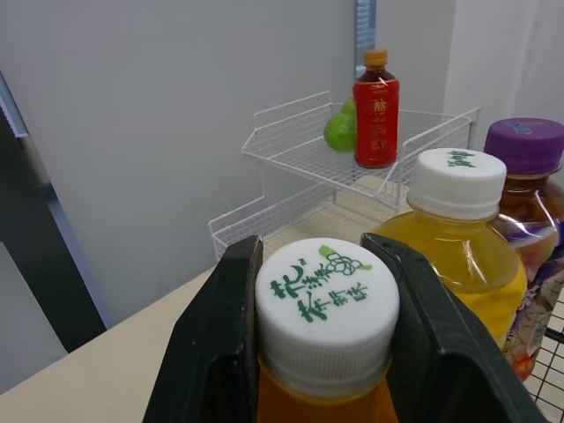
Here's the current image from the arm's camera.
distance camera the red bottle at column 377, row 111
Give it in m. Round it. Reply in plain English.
The red bottle at column 377, row 111 has a depth from the camera of 0.38m.
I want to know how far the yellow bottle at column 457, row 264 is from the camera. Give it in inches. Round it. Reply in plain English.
Along the camera's viewing axis, the yellow bottle at column 457, row 264 is 4in out.
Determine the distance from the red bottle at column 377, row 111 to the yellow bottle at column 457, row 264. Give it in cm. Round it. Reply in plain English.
The direct distance between the red bottle at column 377, row 111 and the yellow bottle at column 457, row 264 works out to 30cm.
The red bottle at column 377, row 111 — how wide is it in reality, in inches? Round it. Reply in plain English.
The true width of the red bottle at column 377, row 111 is 2in.
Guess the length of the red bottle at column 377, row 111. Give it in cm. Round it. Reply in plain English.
Taking its longest dimension, the red bottle at column 377, row 111 measures about 13cm.
